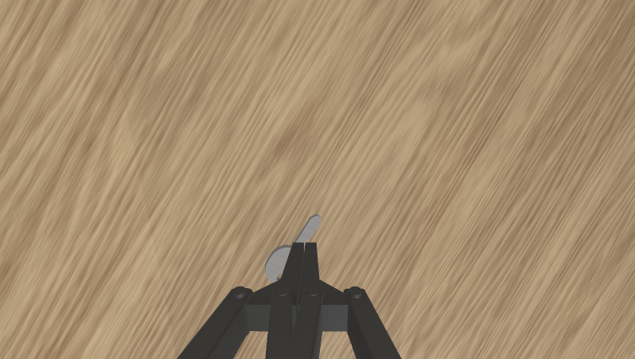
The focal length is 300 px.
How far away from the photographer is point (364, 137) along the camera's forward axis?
16.5 cm

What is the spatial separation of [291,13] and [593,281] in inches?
11.33

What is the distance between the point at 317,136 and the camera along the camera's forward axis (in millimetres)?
159

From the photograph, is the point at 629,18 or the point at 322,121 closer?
the point at 322,121

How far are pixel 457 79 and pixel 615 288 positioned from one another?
8.82 inches

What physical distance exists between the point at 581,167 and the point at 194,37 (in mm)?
253

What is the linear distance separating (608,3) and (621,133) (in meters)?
0.087

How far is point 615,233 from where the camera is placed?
0.226 metres

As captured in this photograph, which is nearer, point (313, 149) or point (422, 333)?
point (313, 149)

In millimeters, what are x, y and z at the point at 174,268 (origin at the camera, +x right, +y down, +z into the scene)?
(-72, 44, 155)

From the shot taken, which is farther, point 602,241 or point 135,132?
point 602,241

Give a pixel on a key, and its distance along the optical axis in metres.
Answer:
[282,251], 0.163 metres

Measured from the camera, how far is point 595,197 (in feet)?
0.701

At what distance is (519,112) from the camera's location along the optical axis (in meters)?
0.185

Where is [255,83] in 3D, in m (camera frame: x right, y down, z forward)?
(-0.030, -0.046, 0.147)

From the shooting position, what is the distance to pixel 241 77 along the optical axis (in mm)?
145

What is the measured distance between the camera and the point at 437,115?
17.2 centimetres

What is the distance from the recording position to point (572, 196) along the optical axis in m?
0.208
